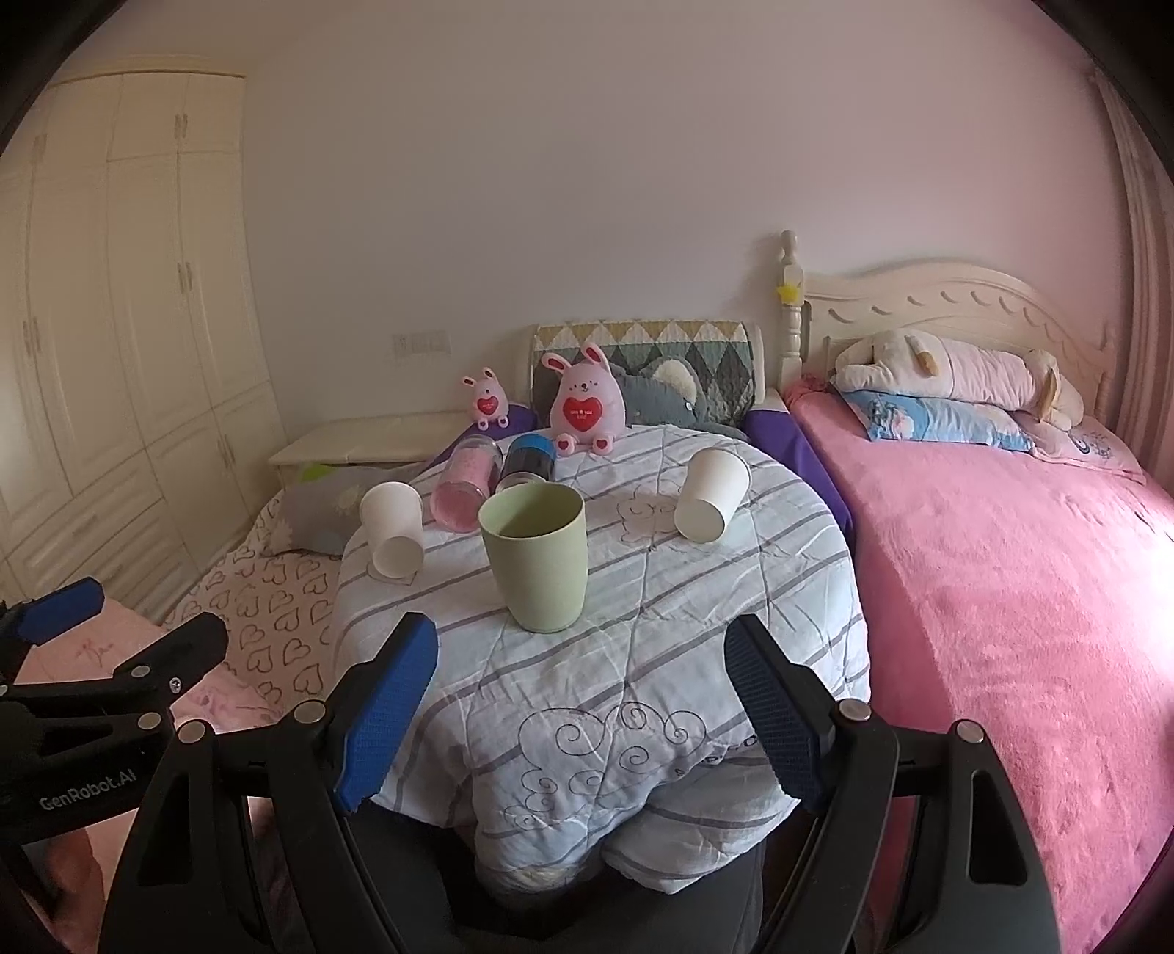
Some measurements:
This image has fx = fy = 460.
**Compute the real length of the green cup. Give it in centimeters.**
The estimated length of the green cup is 11.9 centimeters.

**Which of the pink tumbler and the striped quilt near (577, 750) is at the greater distance from the camera?**
Measured from the camera, the farther of the pink tumbler and the striped quilt is the pink tumbler.

**Before I do anything, I need to know how wide the green cup is. Give it in centimeters.**
The green cup is roughly 7.1 centimeters across.

**What depth would a depth sensor at the camera report for the green cup? Give it in centimeters.**
Looking through the camera, the green cup is about 30.1 centimeters away.

